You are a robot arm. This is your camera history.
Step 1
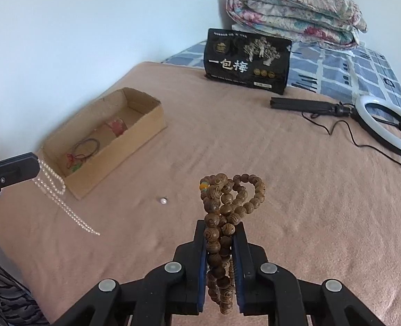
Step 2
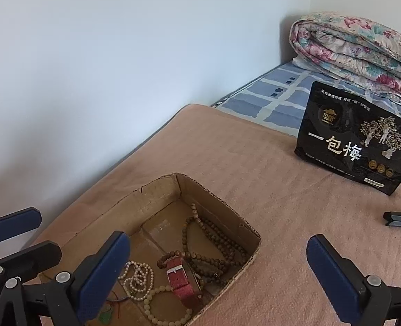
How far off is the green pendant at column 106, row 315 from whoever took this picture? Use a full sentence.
The distance from the camera to the green pendant at column 106, row 315 is 20.8 centimetres.

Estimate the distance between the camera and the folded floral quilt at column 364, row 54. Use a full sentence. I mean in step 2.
The scene depth at the folded floral quilt at column 364, row 54 is 62.0 centimetres.

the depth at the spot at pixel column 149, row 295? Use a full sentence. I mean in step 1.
From where the picture was taken, the spot at pixel column 149, row 295 is about 6.2 centimetres away.

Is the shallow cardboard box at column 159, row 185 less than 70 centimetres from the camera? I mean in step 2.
Yes

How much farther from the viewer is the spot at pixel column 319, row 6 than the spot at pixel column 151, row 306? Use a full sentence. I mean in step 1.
The distance from the camera to the spot at pixel column 319, row 6 exceeds that to the spot at pixel column 151, row 306 by 63.0 centimetres.

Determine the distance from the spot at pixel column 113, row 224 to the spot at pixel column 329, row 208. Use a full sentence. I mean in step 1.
The distance separating the spot at pixel column 113, row 224 and the spot at pixel column 329, row 208 is roughly 35.0 centimetres.

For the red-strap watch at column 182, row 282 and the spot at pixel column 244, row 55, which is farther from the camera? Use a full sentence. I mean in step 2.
Ranking the red-strap watch at column 182, row 282 and the spot at pixel column 244, row 55 by depth, the farther comes out as the spot at pixel column 244, row 55.

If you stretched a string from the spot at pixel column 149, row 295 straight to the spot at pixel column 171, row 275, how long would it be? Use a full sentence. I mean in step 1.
The straight-line distance between the spot at pixel column 149, row 295 and the spot at pixel column 171, row 275 is 1.3 centimetres.

